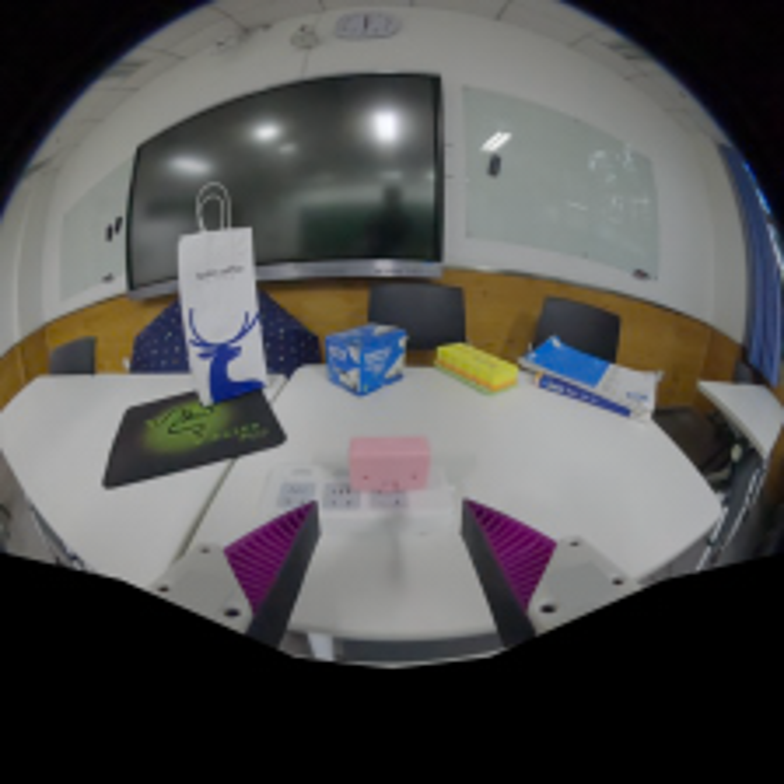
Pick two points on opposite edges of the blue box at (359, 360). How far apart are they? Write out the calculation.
True size ≈ 13.6 cm
Endpoints: (327, 360), (404, 360)
Size in pixels = 404 - 327 = 77 px
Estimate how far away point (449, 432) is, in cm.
41.9
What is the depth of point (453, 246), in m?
1.409
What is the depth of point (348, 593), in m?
0.203
